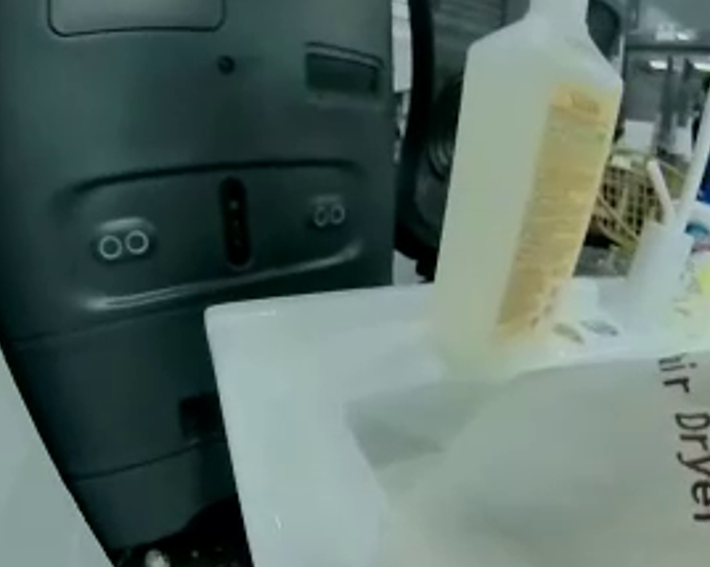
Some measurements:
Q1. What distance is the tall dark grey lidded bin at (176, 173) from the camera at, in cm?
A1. 37.8 cm.

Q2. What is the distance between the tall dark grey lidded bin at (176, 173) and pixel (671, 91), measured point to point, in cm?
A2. 609.8 cm.

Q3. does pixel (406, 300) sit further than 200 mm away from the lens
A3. Yep.

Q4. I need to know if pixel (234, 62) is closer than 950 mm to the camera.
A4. Yep.

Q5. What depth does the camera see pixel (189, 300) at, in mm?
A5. 409 mm.

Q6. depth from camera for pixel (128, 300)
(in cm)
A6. 37.3 cm.

